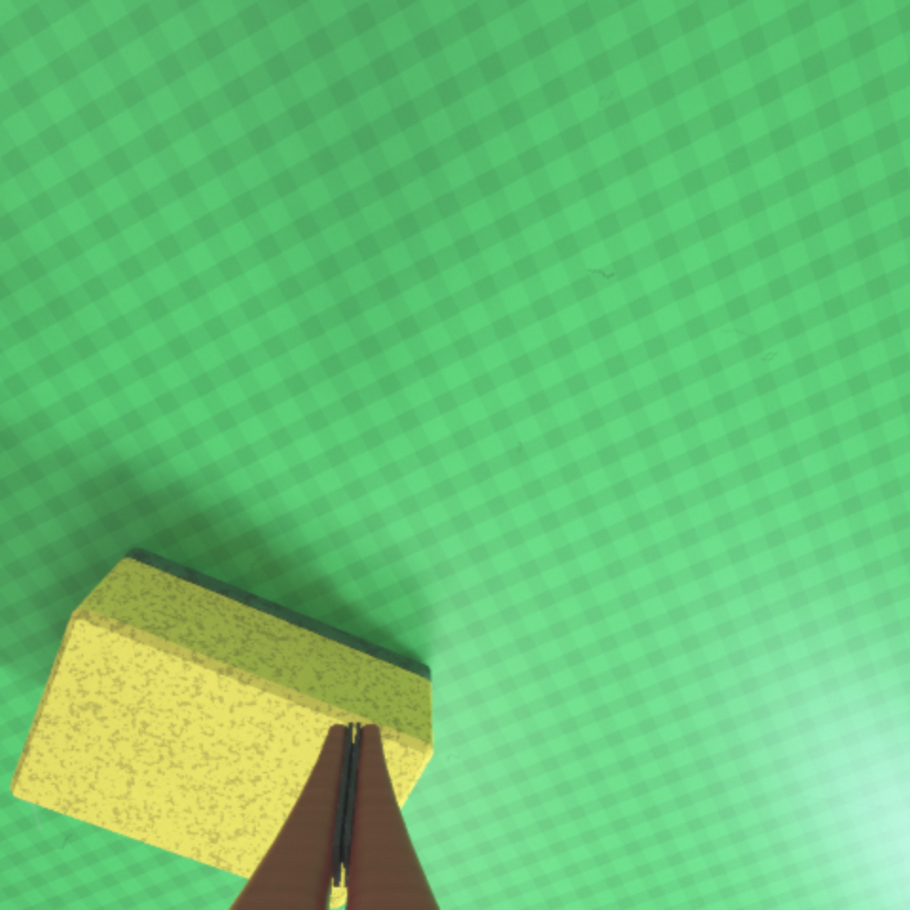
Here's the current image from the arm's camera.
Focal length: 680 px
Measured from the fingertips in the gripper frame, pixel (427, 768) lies 18mm right, 64mm down and 64mm forward.
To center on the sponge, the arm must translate left.
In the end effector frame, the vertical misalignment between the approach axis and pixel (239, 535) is 21mm up.
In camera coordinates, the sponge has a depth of 176mm.
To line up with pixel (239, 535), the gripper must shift left.
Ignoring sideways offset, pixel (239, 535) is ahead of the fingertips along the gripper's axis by 63mm.
